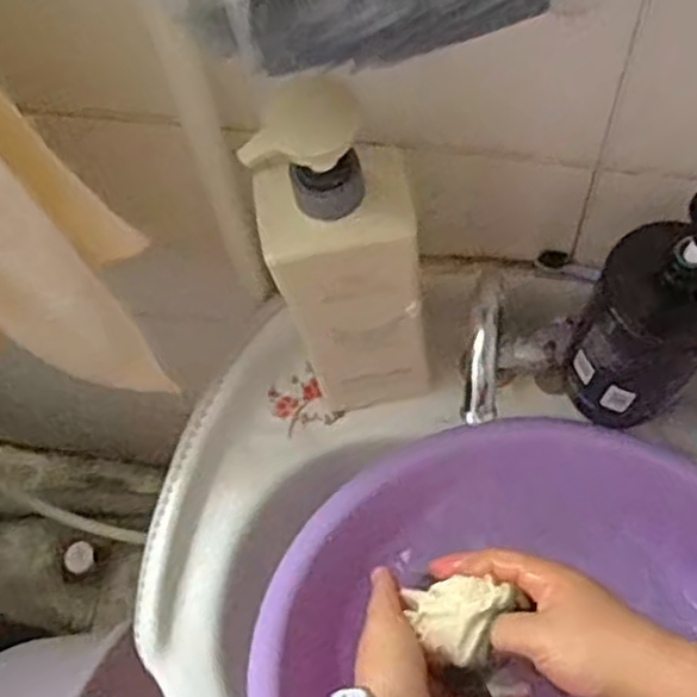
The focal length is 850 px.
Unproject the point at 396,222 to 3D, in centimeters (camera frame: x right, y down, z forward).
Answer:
(2.5, -6.3, 43.3)

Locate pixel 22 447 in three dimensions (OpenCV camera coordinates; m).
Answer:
(-0.535, 0.165, 1.427)

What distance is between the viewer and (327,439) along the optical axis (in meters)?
0.614

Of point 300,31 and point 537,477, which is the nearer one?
point 300,31

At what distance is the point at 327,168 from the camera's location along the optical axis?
16.01 inches

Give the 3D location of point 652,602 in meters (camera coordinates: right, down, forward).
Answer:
(0.215, 0.180, 0.580)

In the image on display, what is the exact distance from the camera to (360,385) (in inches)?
22.40

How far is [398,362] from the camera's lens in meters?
0.537

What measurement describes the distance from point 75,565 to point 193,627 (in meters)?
0.778

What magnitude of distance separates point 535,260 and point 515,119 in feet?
0.439

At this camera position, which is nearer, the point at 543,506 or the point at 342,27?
the point at 342,27

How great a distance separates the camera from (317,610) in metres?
0.577

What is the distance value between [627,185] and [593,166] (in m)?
0.023

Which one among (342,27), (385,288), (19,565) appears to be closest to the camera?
(342,27)

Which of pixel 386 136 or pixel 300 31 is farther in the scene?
pixel 386 136

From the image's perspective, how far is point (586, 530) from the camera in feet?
1.930

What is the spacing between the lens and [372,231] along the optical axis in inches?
17.07

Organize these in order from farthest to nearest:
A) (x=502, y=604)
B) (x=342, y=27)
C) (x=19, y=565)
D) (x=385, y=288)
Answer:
(x=19, y=565), (x=385, y=288), (x=502, y=604), (x=342, y=27)

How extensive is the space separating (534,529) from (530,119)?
0.949 feet

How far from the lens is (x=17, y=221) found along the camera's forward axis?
0.414 m

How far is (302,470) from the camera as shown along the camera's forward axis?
23.87 inches

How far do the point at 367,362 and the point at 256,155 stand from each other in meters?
0.197

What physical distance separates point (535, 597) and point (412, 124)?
0.271m
